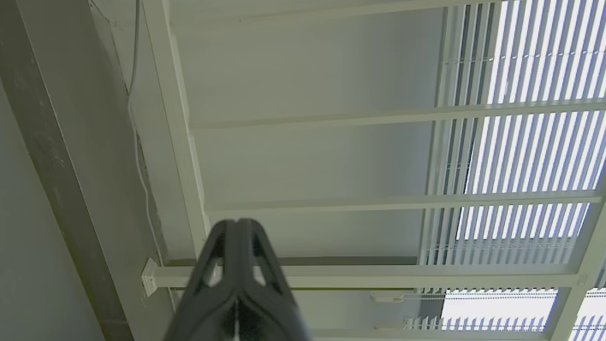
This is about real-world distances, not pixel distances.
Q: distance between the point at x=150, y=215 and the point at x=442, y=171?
~27.3 inches
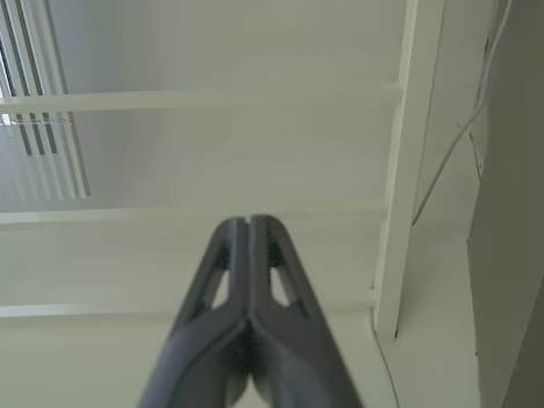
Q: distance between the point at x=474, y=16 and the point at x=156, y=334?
~30.1 inches
